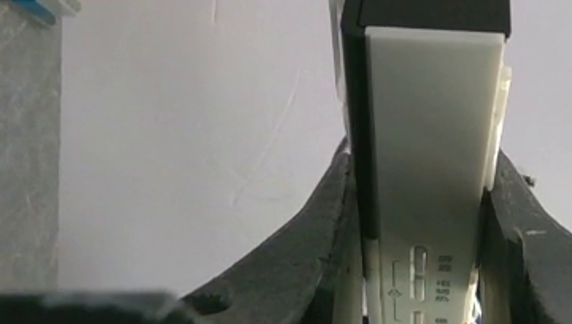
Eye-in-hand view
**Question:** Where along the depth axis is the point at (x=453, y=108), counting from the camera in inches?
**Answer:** 3.9in

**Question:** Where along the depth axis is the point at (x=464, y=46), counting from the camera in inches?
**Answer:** 3.5in

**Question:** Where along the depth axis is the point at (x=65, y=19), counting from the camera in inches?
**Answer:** 34.7in

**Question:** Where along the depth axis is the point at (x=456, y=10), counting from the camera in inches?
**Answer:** 3.6in

